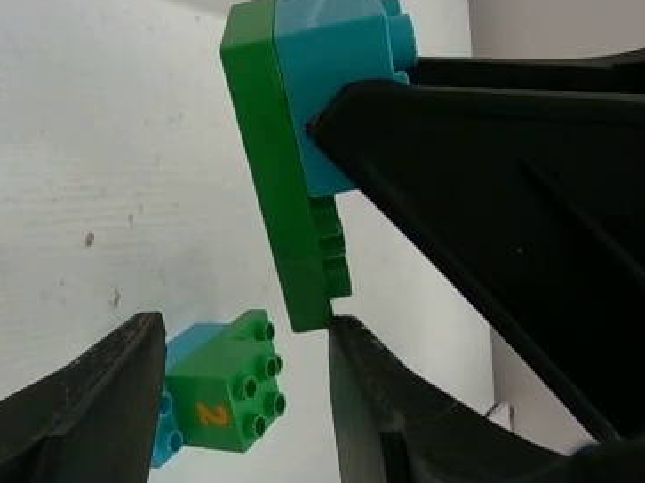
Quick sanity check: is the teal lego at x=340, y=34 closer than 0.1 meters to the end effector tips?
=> Yes
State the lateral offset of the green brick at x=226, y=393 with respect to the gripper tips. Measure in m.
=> Something like 0.015 meters left.
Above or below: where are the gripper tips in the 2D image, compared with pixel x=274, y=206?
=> In the 2D image, the gripper tips are below pixel x=274, y=206.
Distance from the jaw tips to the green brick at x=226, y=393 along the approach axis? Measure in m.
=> Something like 0.038 meters.
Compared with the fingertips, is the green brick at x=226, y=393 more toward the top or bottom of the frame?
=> The green brick at x=226, y=393 is nearer the bottom of the frame than the fingertips.
